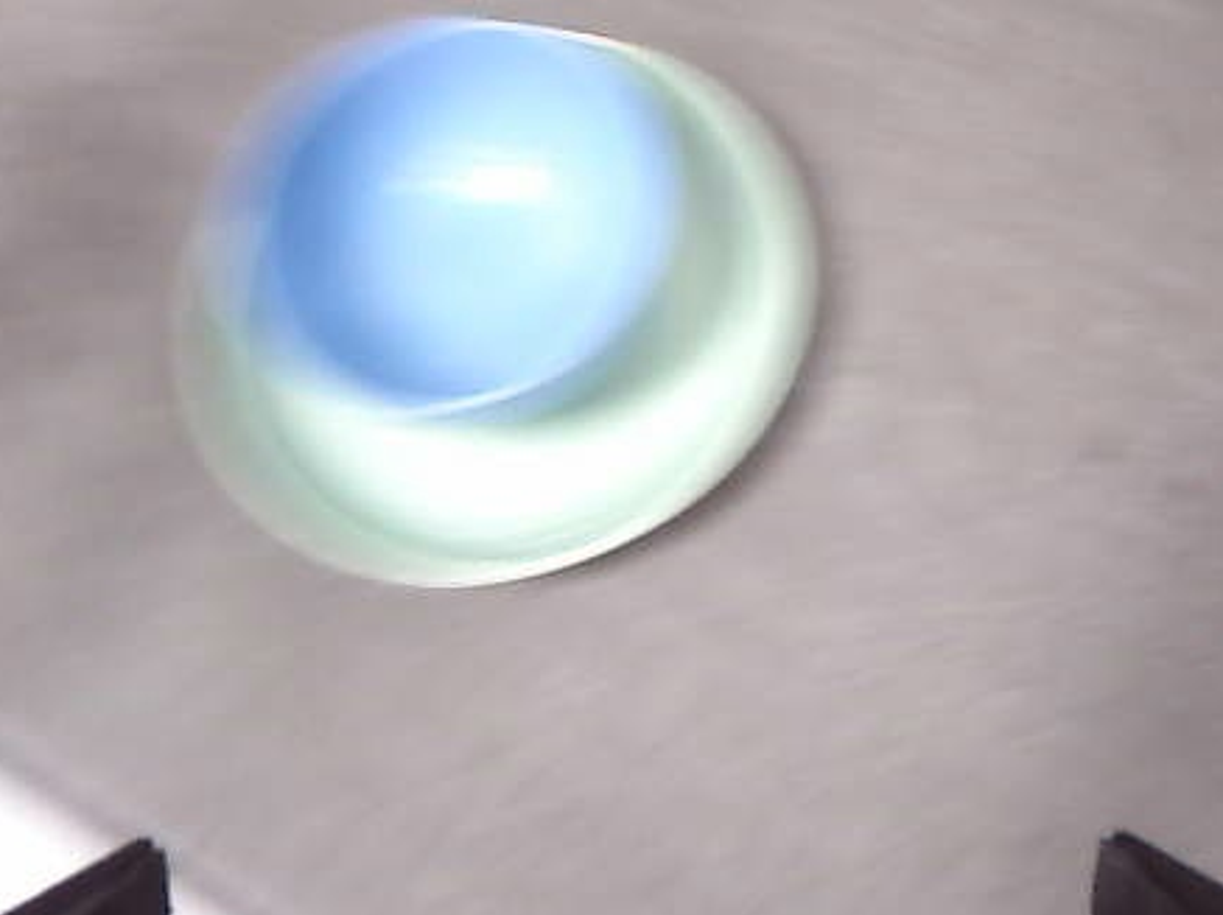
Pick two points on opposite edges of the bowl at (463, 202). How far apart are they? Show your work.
Real size ≈ 12.3 cm
Edges: (451, 20), (451, 412)
Size in pixels = 412 − 20 = 392 px
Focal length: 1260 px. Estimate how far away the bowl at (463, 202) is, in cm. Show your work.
Depth = focal length × real size ÷ size in pixels = 1260 × 12.3 ÷ 392 = 39.5 cm
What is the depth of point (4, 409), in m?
0.471
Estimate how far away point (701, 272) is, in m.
0.420
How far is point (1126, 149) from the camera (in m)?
0.413
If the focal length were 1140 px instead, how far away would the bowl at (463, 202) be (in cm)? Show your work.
Depth = focal length × real size ÷ size in pixels = 1140 × 12.3 ÷ 392 = 35.8 cm
